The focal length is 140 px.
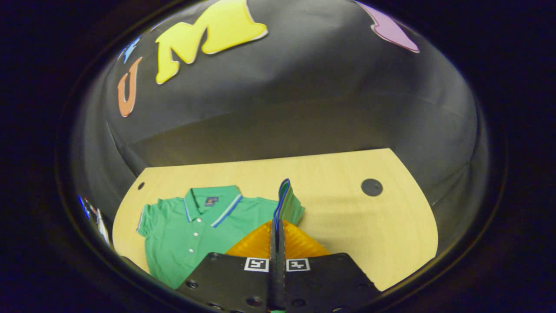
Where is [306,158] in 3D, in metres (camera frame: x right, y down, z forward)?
(0.077, -0.007, 0.380)

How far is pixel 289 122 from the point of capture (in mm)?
297

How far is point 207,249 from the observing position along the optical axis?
0.183 m

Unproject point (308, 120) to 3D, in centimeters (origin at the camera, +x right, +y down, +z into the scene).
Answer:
(6.6, -10.0, 29.0)

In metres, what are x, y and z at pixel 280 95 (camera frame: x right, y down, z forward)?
(0.004, -0.143, 0.244)

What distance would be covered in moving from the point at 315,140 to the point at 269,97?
0.164 metres

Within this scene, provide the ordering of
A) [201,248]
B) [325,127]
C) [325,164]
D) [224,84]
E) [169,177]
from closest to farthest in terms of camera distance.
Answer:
[201,248], [224,84], [325,127], [325,164], [169,177]

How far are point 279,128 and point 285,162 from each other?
0.115 metres

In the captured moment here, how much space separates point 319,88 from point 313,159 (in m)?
0.212

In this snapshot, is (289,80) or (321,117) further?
(321,117)

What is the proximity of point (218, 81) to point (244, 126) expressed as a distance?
0.136 m

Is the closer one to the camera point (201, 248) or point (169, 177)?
point (201, 248)

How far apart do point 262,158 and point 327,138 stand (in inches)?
7.58

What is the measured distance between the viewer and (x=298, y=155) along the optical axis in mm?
388

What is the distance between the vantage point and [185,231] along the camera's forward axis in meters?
0.211

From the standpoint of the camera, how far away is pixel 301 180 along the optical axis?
0.315 metres

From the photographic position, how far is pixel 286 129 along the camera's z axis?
31.5cm

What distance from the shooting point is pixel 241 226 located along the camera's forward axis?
0.231 metres

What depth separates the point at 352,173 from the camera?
0.989ft

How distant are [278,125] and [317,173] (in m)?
0.158

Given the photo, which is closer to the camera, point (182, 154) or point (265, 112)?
point (265, 112)

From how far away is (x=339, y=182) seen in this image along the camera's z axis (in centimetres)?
28.8

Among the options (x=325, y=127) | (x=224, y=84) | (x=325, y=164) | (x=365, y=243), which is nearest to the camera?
(x=365, y=243)
